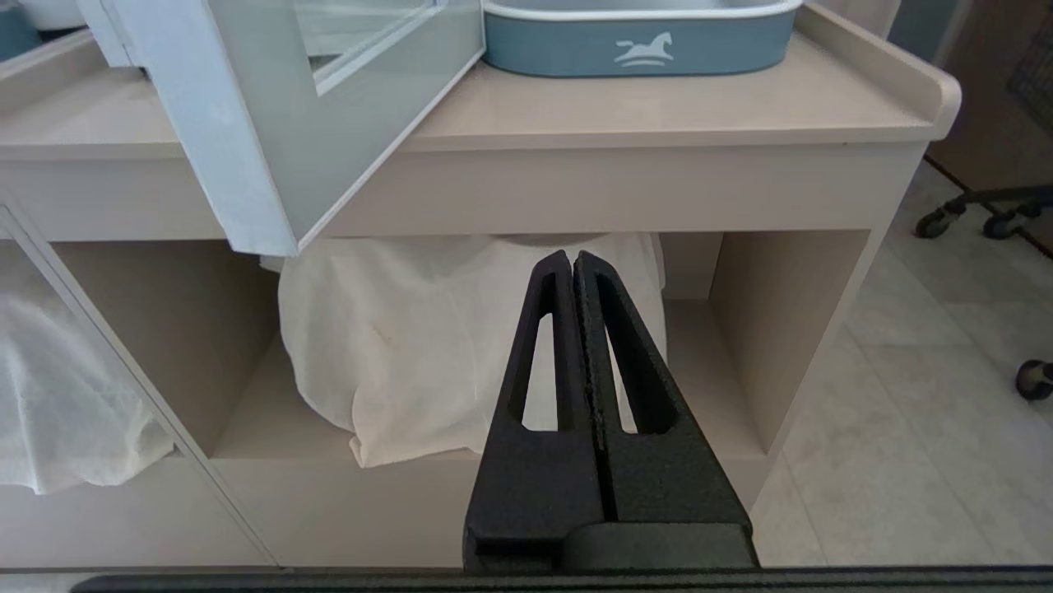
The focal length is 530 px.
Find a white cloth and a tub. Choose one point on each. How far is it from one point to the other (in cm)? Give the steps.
White cloth: at (400, 307), depth ≈ 69.5 cm
Tub: at (554, 38), depth ≈ 50.5 cm
Offset across the image ≈ 32.6 cm
Depth offset = 69.5 − 50.5 = 19.0 cm
Straight-line distance = √(offset across the image² + depth offset²) = √(32.6² + 19.0²) = 37.7 cm
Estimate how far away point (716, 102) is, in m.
0.47
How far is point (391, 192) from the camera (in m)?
0.47
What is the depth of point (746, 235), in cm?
81.2
